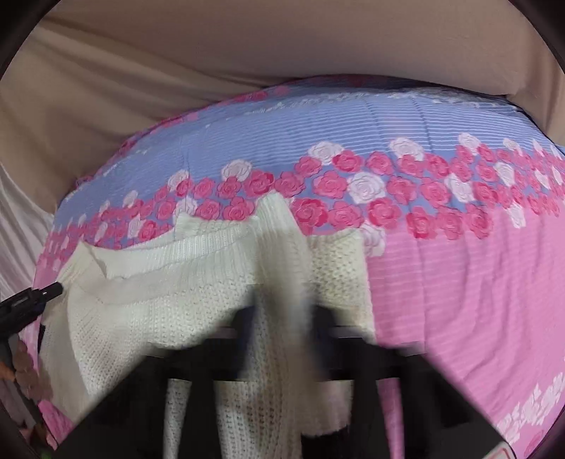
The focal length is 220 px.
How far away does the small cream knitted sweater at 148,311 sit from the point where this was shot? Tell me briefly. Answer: The camera is 14.7 centimeters from the small cream knitted sweater at 148,311.
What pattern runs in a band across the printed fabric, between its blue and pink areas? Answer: It is a band of pink and white flowers.
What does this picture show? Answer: A cream knitted item lies on a pink and blue floral fabric, with blurry dark gripper parts in the foreground and another dark device at the left edge.
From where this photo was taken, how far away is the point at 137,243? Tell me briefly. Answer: Maybe 23.3 centimeters.
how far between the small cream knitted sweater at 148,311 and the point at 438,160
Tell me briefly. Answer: ~31.6 centimeters
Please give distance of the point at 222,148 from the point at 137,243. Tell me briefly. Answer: About 17.0 centimeters apart.
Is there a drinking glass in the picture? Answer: No, there isn't one.
